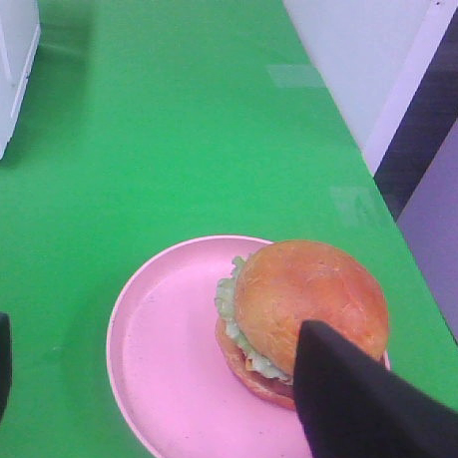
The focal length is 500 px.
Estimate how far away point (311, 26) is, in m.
0.69
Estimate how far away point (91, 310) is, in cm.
39.8
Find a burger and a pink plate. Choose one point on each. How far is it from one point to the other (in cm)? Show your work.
Burger: pixel (300, 312), depth ≈ 30.3 cm
Pink plate: pixel (169, 370), depth ≈ 36.6 cm
Difference in the image plane ≈ 9.5 cm
Depth difference = 36.6 − 30.3 = 6.3 cm
Straight-line distance = √(difference in the image plane² + depth difference²) = √(9.5² + 6.3²) = 11.4 cm
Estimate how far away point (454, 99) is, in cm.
149.3
